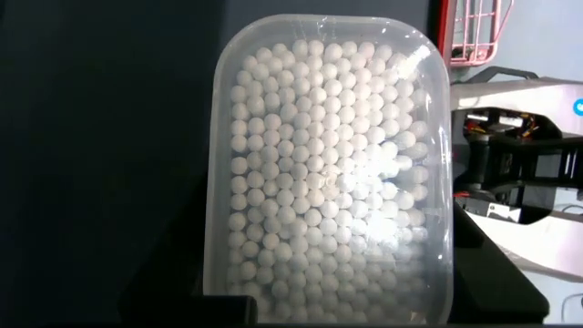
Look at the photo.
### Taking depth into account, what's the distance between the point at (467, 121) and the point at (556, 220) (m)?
Approximately 0.370 m.

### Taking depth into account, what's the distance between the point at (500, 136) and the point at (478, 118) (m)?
Approximately 0.079 m.

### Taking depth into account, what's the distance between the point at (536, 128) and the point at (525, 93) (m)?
Approximately 0.129 m.

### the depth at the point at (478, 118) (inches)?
Its depth is about 36.3 in.

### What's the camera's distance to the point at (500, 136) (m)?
About 0.909 m from the camera.

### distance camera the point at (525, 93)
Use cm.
Its depth is about 89.1 cm.

